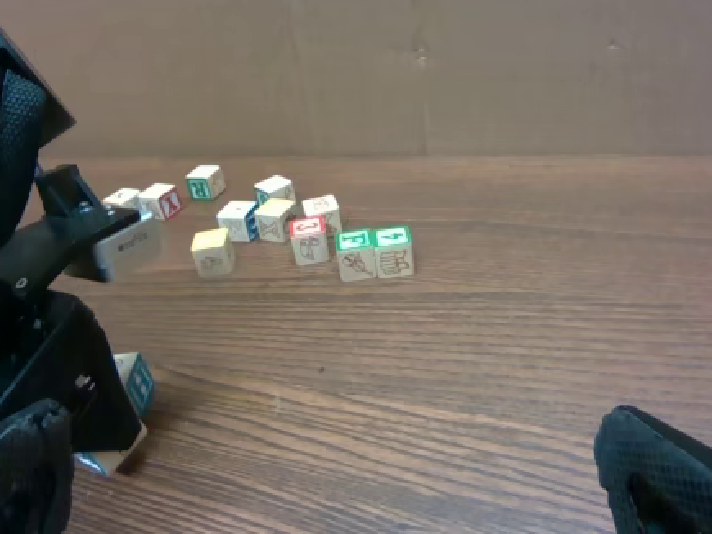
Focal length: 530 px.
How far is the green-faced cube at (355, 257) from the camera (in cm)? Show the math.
True size: about 3.9 cm
Endpoints: (353, 232), (358, 279)
Apparent size = sqrt((358 - 353)^2 + (279 - 232)^2) = 47 px
Distance from the camera = focal length * true size / apparent size = 530 * 3.9 / 47 = 44.0 cm
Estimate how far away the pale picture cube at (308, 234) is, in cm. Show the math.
True size: about 4.0 cm
Endpoints: (306, 218), (312, 263)
Apparent size = sqrt((312 - 306)^2 + (263 - 218)^2) = 45 px
Distance from the camera = focal length * true size / apparent size = 530 * 4.0 / 45 = 47.1 cm
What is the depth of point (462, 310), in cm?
38.6
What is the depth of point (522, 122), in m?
0.585
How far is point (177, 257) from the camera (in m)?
0.511
